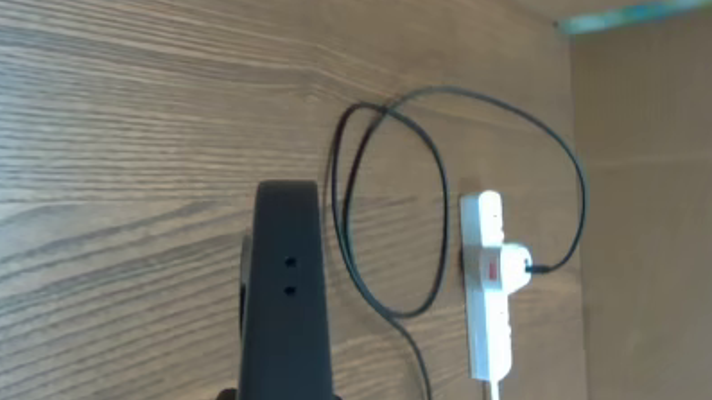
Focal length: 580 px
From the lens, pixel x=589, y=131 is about 97.3 centimeters away.
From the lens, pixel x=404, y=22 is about 58.7 centimeters away.
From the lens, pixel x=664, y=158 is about 91.2 centimeters away.
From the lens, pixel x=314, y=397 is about 7.8 centimeters away.
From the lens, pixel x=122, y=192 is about 32.7 centimeters away.
